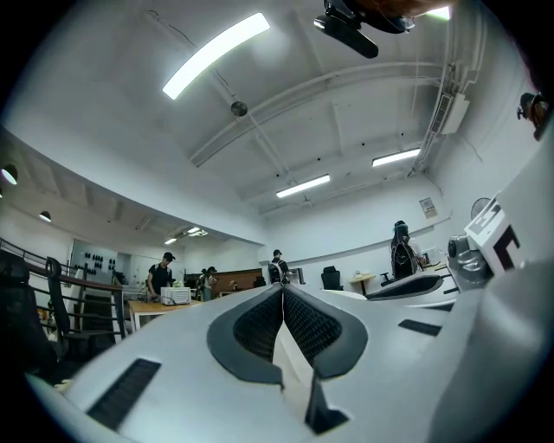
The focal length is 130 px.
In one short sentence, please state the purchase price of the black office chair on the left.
The price of the chair cannot be determined from the photo.
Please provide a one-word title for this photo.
Workshop
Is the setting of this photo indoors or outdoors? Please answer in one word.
Indoors
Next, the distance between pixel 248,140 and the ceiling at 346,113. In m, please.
about 1.78 m
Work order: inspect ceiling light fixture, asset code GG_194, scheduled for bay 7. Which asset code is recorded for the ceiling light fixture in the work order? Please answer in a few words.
Asset code GG_194
